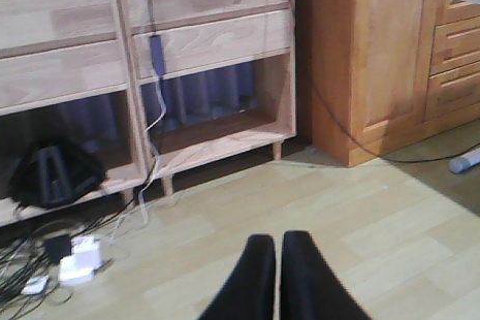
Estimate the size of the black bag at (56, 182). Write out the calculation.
Real span ≈ 22.4 cm
Edge pixels: (56, 136), (56, 208)
Apparent span = 208 - 136 = 72 px
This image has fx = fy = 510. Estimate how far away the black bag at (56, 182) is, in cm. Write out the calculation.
Distance = focal length × real span / apparent span = 510 × 22.4 / 72 = 158.7 cm
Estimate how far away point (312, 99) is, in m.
2.05
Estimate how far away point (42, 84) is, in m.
1.43
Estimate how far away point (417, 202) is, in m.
1.76
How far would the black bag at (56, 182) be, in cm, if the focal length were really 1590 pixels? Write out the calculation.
Distance = focal length × real span / apparent span = 1590 × 22.4 / 72 = 494.7 cm
